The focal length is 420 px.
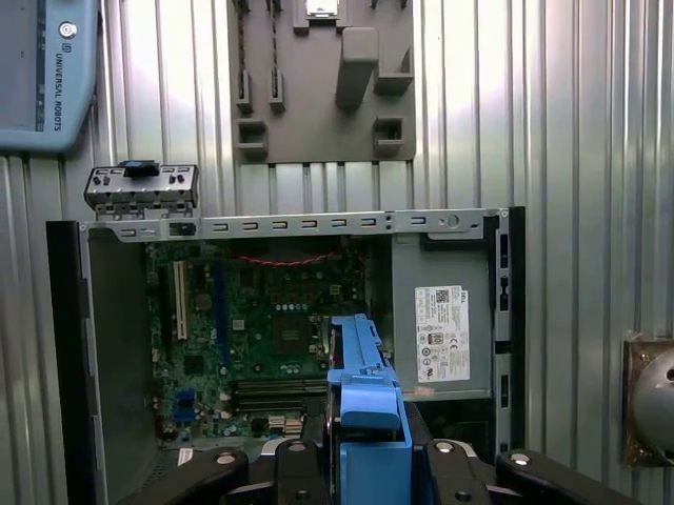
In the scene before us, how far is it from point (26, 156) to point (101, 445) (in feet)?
1.13

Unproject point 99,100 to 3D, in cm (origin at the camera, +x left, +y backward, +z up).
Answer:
(26.9, -46.7, 17.9)

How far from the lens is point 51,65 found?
428mm

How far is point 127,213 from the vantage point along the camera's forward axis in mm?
352

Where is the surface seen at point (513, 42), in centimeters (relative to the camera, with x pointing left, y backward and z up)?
(-20.5, -48.0, 25.1)

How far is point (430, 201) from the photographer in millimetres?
487

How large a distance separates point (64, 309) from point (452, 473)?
1.027 ft

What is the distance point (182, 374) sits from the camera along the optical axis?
0.47m

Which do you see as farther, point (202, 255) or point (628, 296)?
point (628, 296)

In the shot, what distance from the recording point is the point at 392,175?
1.586ft

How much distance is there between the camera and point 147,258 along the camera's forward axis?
18.19 inches

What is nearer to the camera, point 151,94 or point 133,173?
point 133,173

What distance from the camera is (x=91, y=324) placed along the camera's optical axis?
31.5 cm

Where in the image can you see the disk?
(364, 410)

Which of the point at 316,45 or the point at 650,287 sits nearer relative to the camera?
the point at 316,45

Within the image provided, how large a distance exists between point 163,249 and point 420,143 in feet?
1.04

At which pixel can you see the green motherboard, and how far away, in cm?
[264,325], 47.0 cm

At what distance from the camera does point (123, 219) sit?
352 millimetres

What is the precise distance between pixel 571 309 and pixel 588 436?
16.2 centimetres
